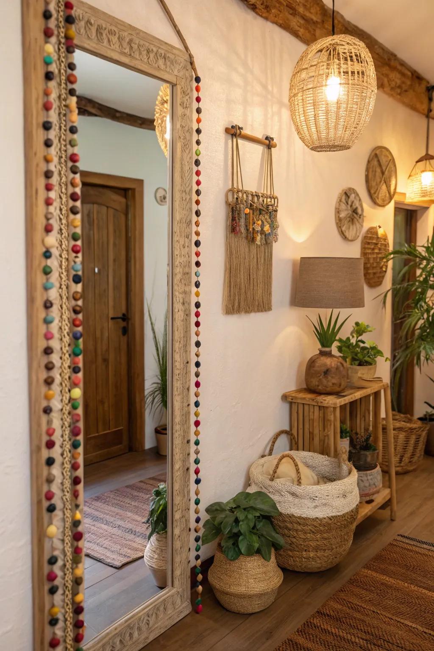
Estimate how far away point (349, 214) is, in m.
3.50
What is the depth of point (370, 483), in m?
3.00
